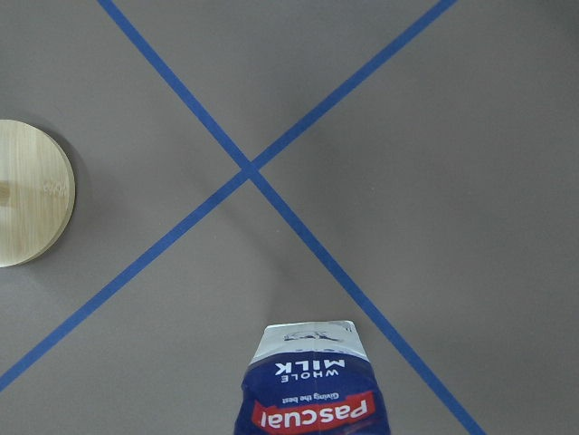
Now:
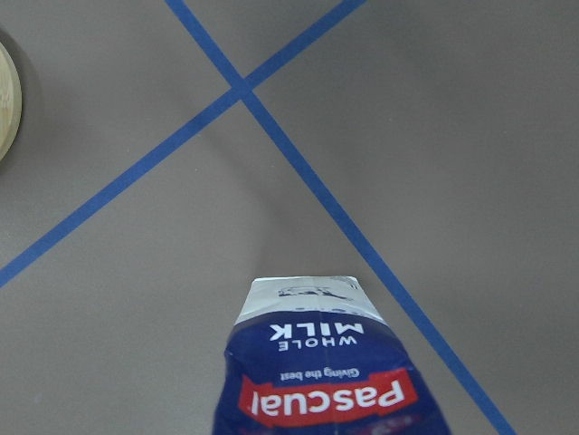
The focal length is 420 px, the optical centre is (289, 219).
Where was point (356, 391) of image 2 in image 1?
[336, 408]
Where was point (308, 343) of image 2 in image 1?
[302, 376]
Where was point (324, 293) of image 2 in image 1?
[320, 336]
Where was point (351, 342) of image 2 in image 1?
[334, 373]
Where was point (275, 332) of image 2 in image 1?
[279, 368]
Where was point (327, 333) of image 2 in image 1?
[318, 367]
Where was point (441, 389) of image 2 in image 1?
[433, 416]
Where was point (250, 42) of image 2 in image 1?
[254, 132]
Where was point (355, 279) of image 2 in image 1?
[351, 323]
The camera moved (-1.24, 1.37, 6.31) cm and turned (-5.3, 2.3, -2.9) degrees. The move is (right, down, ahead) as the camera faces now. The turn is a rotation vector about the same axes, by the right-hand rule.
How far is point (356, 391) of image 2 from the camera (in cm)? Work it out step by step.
In image 1: (336, 408)
Lens distortion: small
Corrected for the turn = (336, 408) rotated by (5.3, -2.3, 2.9) degrees = (309, 364)
Shift in x = 309 - 356 = -47 px
Pixels from centre = 309 - 289 = 20 px
Depth = (focal length × move right - pixels from centre × move ahead) / shift = (420 × (-1.24) - 20 × 6.31) / (-47) = (-520.8 - 126.2) / (-47) = -647 / (-47) = 13.8 cm
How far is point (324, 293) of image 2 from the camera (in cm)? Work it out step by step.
In image 1: (320, 336)
Lens distortion: small
Corrected for the turn = (320, 336) rotated by (5.3, -2.3, 2.9) degrees = (298, 296)
Shift in x = 298 - 324 = -26 px
Pixels from centre = 298 - 289 = 9 px
Depth = (focal length × move right - pixels from centre × move ahead) / shift = (420 × (-1.24) - 9 × 6.31) / (-26) = (-520.8 - 56.79) / (-26) = -577.59 / (-26) = 22.2 cm
